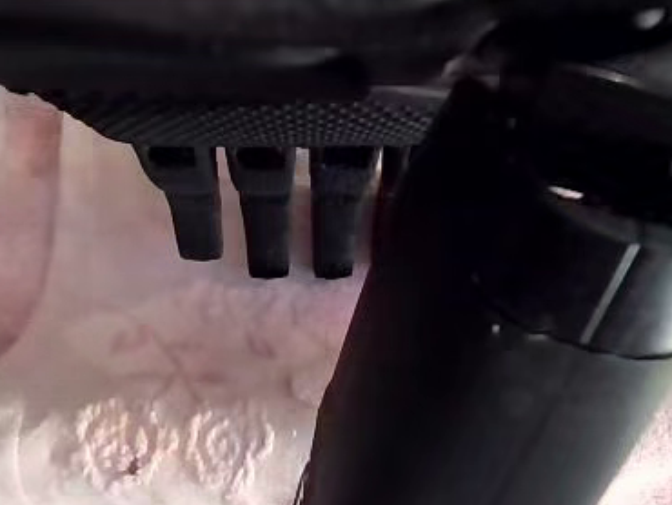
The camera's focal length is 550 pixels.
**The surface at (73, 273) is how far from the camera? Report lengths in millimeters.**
Roughly 216 mm.

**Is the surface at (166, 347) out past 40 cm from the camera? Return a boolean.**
False

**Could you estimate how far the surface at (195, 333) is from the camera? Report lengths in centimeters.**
Roughly 20.0 cm.

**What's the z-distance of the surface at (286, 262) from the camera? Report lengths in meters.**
Roughly 0.190 m.

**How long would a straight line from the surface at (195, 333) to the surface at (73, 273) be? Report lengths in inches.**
Roughly 2.2 in.

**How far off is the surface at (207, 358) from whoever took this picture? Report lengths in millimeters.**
Roughly 195 mm.

